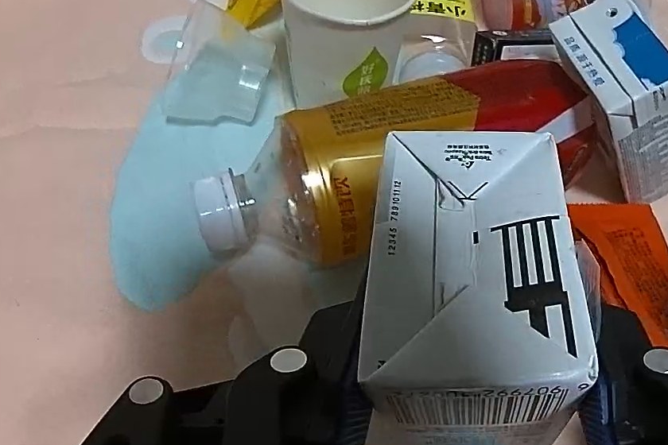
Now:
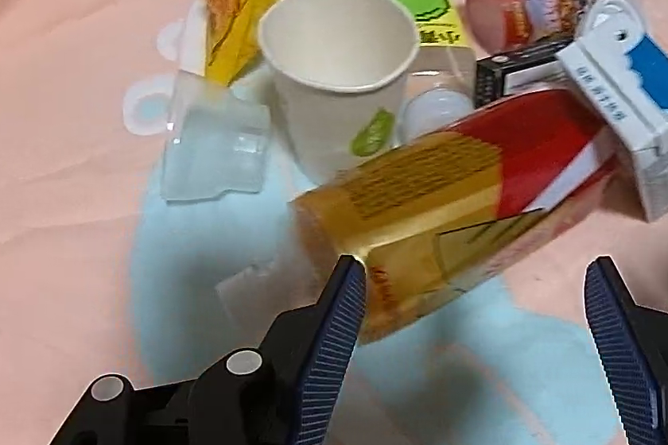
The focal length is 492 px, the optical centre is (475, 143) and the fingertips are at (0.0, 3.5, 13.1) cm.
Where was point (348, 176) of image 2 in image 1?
[333, 102]
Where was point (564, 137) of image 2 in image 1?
[545, 101]
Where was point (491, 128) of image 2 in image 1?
[476, 82]
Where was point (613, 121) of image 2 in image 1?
[592, 86]
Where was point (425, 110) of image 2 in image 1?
[421, 69]
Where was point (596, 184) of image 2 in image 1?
[573, 153]
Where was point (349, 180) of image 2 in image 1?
[332, 103]
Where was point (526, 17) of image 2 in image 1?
[535, 6]
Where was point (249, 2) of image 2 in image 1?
out of view
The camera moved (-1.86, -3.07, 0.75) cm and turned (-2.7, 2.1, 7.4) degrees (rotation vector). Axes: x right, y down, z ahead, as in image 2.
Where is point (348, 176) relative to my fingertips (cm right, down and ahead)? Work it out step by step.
Same point in image 1: (333, 102)
Lens distortion: small
Corrected for the turn = (333, 102) rotated by (2.7, -2.1, -7.4) degrees = (307, 98)
Disparity in y = 98 - 176 = -78 px
Pixels from centre = 98 - 143 = -45 px
Depth = (focal length * move down - pixels from centre * move ahead) / disparity = (492 * (-3.07) - (-45) * 0.75) / (-78) = (-1510.44 - (-33.75)) / (-78) = -1476.69 / (-78) = 18.9 cm
Right of the camera = (x - centre x) * depth / focal length = (348 - 475) * 18.9 / 492 = -4.9 cm
Down from the camera = (y - centre y) * depth / focal length = (176 - 143) * 18.9 / 492 = 1.3 cm
Offset = (right, down, depth) - fingertips = (-4.9, 1.3, 18.9) - (0.0, 3.5, 13.1) = (-4.9, -2.2, 5.8) cm
Between the fingers? no
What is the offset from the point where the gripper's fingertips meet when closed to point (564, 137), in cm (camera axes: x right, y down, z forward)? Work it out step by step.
Same point in image 1: (545, 101)
Lens distortion: small
Corrected for the turn = (545, 101) rotated by (2.7, -2.1, -7.4) degrees = (520, 70)
Disparity in y = 70 - 137 = -67 px
Pixels from centre = 70 - 143 = -73 px
Depth = (focal length * move down - pixels from centre * move ahead) / disparity = (492 * (-3.07) - (-73) * 0.75) / (-67) = (-1510.44 - (-54.75)) / (-67) = -1455.69 / (-67) = 21.7 cm
Right of the camera = (x - centre x) * depth / focal length = (564 - 475) * 21.7 / 492 = 3.9 cm
Down from the camera = (y - centre y) * depth / focal length = (137 - 143) * 21.7 / 492 = -0.3 cm
Offset = (right, down, depth) - fingertips = (3.9, -0.3, 21.7) - (0.0, 3.5, 13.1) = (3.9, -3.8, 8.6) cm
Between the fingers? no
